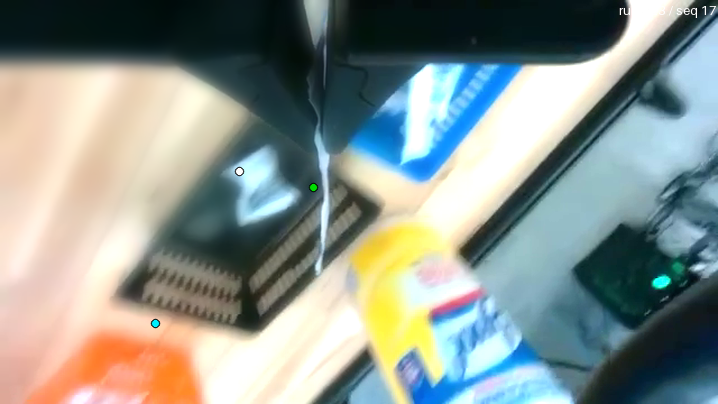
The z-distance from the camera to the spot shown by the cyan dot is 33 cm.
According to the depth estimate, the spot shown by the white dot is 27 cm from the camera.
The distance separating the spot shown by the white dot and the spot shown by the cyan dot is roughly 18 cm.
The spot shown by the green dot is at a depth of 30 cm.
